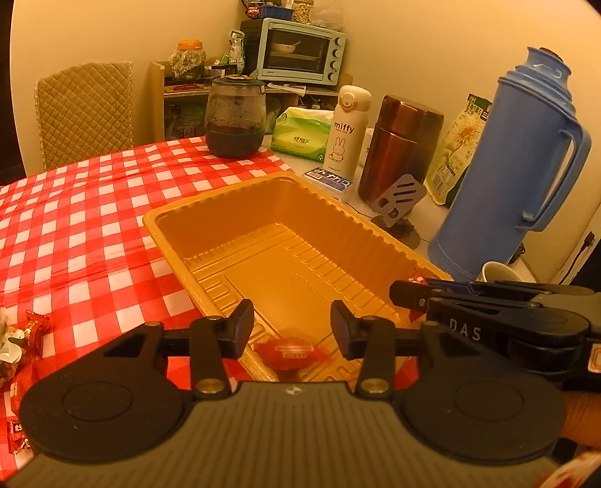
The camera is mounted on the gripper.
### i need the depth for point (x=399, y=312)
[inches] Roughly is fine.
about 12 in

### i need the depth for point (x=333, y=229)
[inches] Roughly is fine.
about 14 in

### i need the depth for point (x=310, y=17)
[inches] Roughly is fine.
about 40 in

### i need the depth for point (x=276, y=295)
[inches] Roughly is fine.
about 12 in

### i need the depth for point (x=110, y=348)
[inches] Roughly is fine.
about 3 in

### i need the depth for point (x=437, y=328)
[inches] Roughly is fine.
about 3 in

